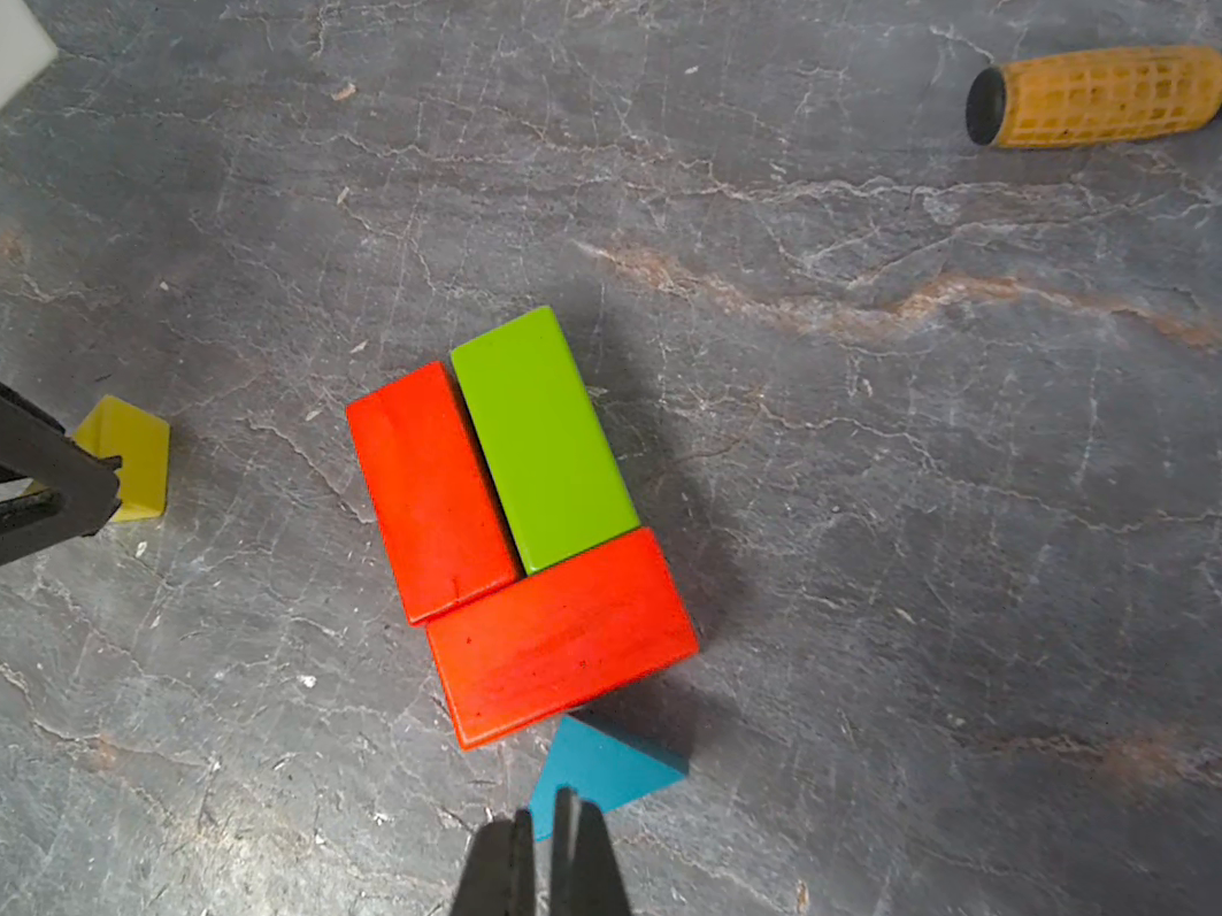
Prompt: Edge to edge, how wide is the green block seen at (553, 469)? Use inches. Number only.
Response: 1.2

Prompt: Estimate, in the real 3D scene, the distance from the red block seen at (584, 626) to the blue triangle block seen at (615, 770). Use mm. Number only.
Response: 30

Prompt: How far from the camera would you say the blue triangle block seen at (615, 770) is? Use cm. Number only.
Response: 17.2

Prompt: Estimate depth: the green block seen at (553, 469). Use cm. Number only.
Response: 19.3

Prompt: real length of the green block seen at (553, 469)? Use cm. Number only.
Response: 6.0

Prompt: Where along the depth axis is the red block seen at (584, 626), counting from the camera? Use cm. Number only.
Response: 18.1

